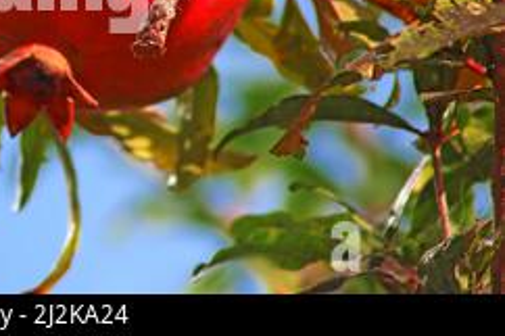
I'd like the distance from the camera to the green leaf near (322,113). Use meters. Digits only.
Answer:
0.735
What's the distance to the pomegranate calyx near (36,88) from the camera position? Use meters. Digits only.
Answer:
0.675
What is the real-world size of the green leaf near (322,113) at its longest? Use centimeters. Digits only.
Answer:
5.6
